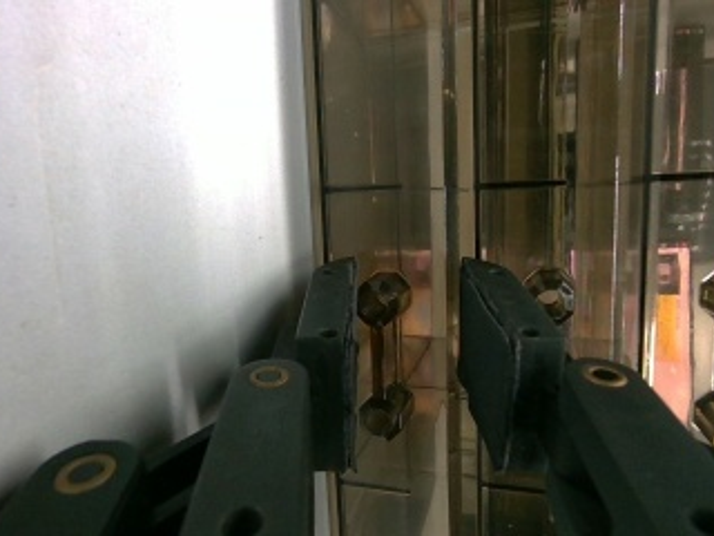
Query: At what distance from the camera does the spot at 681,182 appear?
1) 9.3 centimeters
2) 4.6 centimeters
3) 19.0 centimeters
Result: 1
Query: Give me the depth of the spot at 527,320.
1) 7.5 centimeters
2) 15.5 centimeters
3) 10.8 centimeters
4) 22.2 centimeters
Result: 1
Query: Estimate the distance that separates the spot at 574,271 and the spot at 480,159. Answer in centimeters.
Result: 3.1 centimeters.
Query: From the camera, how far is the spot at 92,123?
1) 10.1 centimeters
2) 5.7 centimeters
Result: 2
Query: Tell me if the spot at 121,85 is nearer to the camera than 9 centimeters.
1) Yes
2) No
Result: 1
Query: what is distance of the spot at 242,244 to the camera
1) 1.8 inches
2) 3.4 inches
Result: 2
